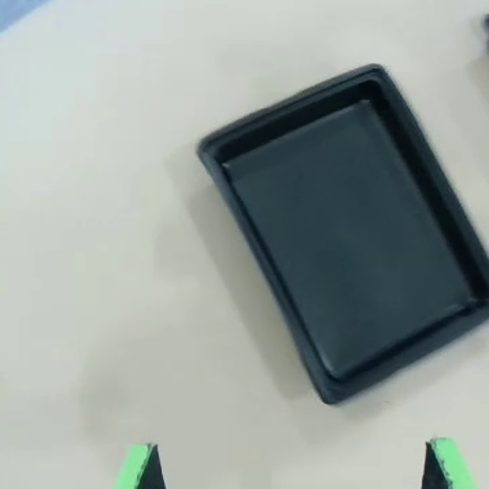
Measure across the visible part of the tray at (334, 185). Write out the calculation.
Physical size ≈ 18.6 cm
Edges: (289, 99), (419, 357)
Size in pixels = √((419 - 289)² + (357 - 99)²) = 289 px
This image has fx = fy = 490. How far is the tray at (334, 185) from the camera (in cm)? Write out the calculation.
Distance from the camera = focal length · physical size / size in pixels = 490 · 18.6 / 289 = 31.5 cm
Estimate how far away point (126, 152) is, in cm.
32.7
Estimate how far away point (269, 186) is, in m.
0.33
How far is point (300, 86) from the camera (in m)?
0.33
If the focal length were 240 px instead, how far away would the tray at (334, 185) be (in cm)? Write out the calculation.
Distance from the camera = focal length · physical size / size in pixels = 240 · 18.6 / 289 = 15.4 cm
